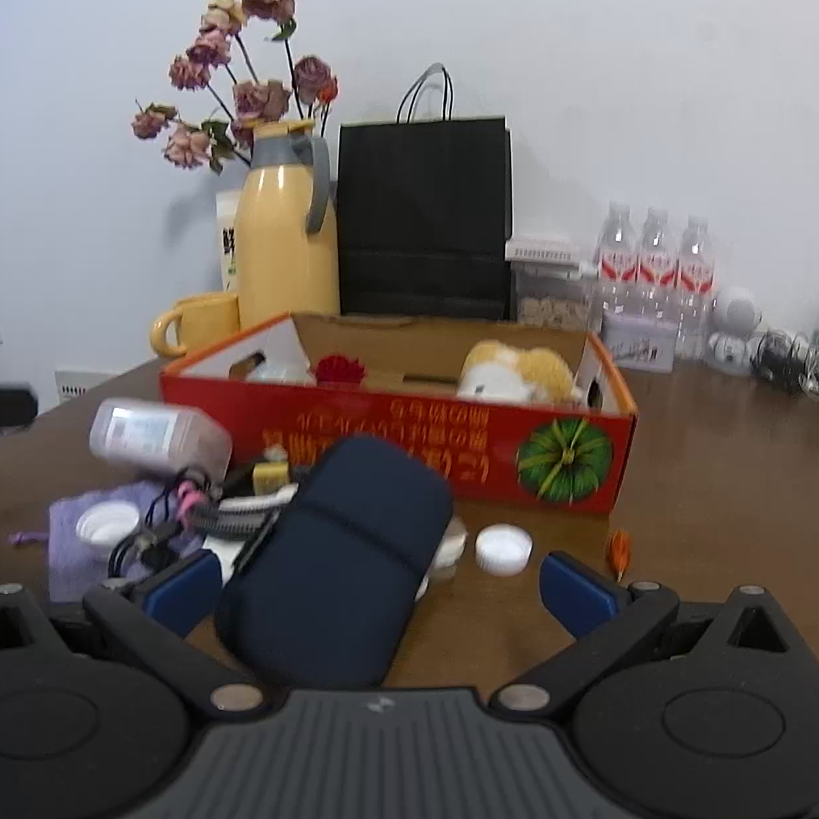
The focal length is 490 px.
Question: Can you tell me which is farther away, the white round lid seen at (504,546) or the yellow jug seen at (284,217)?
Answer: yellow jug

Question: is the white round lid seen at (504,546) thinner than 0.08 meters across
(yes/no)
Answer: yes

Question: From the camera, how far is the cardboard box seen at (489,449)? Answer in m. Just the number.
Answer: 0.287

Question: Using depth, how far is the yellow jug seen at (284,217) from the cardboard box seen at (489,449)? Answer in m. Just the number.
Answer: 0.426

